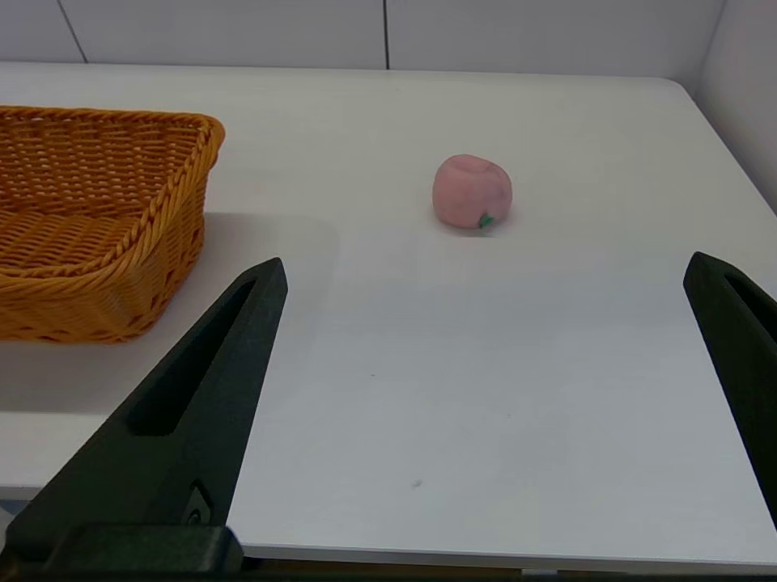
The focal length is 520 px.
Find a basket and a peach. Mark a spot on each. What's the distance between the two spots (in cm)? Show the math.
Basket: at (56, 218), depth: about 40.7 cm
Peach: at (473, 191), depth: about 38.7 cm
Difference across the image: about 32.6 cm
Depth difference = 40.7 - 38.7 = 2.0 cm
Total distance = sqrt(difference across the image^2 + depth difference^2) = sqrt(32.6^2 + 2.0^2) = 32.7 cm
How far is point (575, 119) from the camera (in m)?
0.552
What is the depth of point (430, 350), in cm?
31.5
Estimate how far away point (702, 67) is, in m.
0.630
